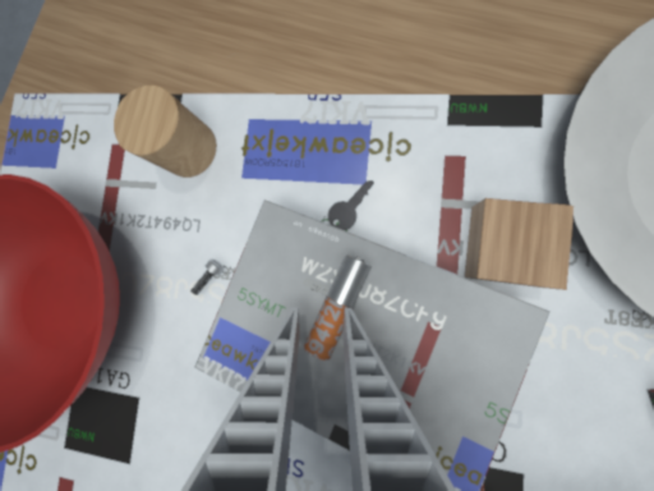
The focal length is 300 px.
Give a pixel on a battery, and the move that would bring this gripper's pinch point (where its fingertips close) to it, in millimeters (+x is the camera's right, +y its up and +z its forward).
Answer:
(336,307), offset (7, 7, -1)

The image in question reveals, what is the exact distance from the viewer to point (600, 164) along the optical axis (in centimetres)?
15.8

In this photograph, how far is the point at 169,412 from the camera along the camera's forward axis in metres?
0.198

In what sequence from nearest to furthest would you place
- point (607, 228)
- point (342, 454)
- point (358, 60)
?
1. point (607, 228)
2. point (342, 454)
3. point (358, 60)

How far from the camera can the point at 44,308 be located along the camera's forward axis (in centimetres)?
21.6

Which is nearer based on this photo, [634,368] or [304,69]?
[634,368]

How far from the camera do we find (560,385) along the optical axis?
0.163 metres

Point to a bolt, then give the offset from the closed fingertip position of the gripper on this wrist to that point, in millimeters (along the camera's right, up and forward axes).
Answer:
(212,269), offset (-70, 21, 48)

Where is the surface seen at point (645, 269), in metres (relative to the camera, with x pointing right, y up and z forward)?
(0.159, -0.012, 0.150)

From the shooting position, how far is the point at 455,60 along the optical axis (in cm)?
18.8

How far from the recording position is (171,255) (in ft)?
0.682

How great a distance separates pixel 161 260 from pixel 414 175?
0.179 metres

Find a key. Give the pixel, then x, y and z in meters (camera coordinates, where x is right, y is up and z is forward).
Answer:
(348, 207), at (0.013, 0.024, 0.188)

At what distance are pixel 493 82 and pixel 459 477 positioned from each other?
215mm

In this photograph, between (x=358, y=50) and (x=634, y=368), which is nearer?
(x=634, y=368)

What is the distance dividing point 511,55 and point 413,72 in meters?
0.058

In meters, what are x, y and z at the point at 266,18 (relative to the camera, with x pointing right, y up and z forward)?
(-0.043, 0.161, 0.212)

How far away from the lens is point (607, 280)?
16.4cm

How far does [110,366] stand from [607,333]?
1.009 ft

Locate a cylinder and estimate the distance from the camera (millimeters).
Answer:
[164, 132], 168 millimeters

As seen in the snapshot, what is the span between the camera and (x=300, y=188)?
19.7 cm

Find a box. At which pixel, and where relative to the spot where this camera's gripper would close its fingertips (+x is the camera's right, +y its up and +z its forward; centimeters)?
[409, 321], offset (4.3, -0.1, 0.6)

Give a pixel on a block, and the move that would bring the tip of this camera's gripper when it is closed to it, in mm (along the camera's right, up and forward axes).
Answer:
(520,243), offset (100, 37, 9)
